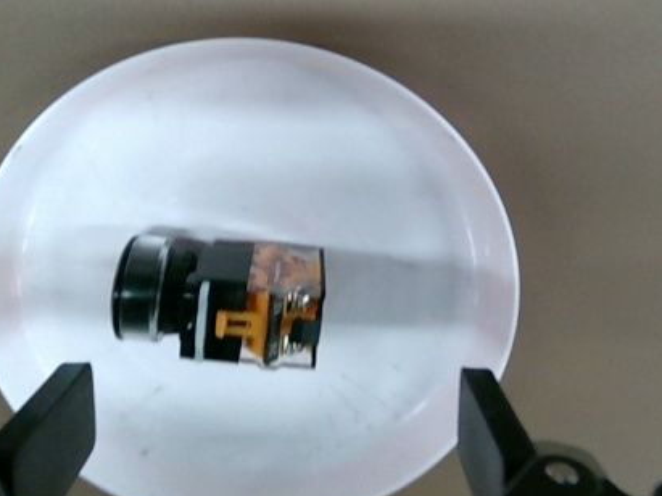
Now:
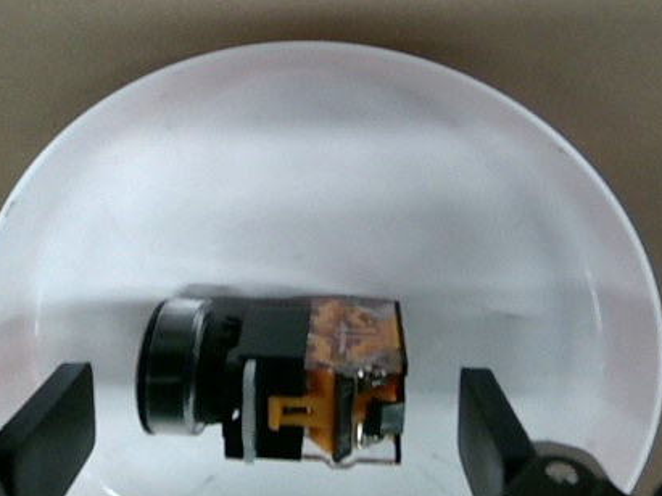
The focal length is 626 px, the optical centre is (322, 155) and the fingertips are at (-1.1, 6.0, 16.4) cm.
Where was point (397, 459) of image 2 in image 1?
[312, 365]
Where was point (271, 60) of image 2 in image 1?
[237, 51]
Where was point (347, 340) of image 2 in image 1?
[280, 273]
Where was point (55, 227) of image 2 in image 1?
[49, 172]
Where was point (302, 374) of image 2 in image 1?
[244, 295]
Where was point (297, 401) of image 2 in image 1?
[239, 316]
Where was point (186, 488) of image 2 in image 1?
[138, 397]
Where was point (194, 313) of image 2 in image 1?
[160, 247]
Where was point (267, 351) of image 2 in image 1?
[218, 276]
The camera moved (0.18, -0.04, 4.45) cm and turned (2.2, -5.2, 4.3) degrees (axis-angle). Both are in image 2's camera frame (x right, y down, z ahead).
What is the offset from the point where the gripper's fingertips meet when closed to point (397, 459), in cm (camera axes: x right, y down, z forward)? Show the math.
Same point in image 1: (312, 365)
Lens distortion: small
Corrected for the turn = (312, 365) rotated by (-2.2, 5.2, -4.3) degrees = (386, 391)
Shift in y = 391 − 459 = -68 px
Pixels from centre = 391 − 155 = 236 px
Depth = (focal length × move down − pixels from centre × move ahead) ÷ shift = (626 × (-0.04) − 236 × 4.45) ÷ (-68) = (-25.04 − 1050.2) ÷ (-68) = -1075.24 ÷ (-68) = 15.8 cm
Right of the camera = (x − centre x) × depth ÷ focal length = (397 − 322) × 15.8 ÷ 626 = 1.9 cm
Down from the camera = (y − centre y) × depth ÷ focal length = (459 − 155) × 15.8 ÷ 626 = 7.7 cm
From the fingertips = (right, down, depth) − fingertips = (1.9, 7.7, 15.8) − (-1.1, 6.0, 16.4) = (3.0, 1.7, -0.6) cm
Between the fingers? maybe
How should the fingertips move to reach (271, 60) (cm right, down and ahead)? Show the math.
Same point in image 1: (237, 51)
Lens distortion: small
Corrected for the turn = (237, 51) rotated by (-2.2, 5.2, -4.3) degrees = (288, 81)
Shift in y = 81 − 60 = 21 px
Pixels from centre = 81 − 155 = -74 px
Depth = (focal length × move down − pixels from centre × move ahead) ÷ shift = (626 × (-0.04) − (-74) × 4.45) ÷ 21 = (-25.04 − (-329.3)) ÷ 21 = 304.26 ÷ 21 = 14.5 cm
Right of the camera = (x − centre x) × depth ÷ focal length = (271 − 322) × 14.5 ÷ 626 = -1.2 cm
Down from the camera = (y − centre y) × depth ÷ focal length = (60 − 155) × 14.5 ÷ 626 = -2.2 cm
From the fingertips = (right, down, depth) − fingertips = (-1.2, -2.2, 14.5) − (-1.1, 6.0, 16.4) = (-0.1, -8.2, -1.9) cm
Between the fingers? no
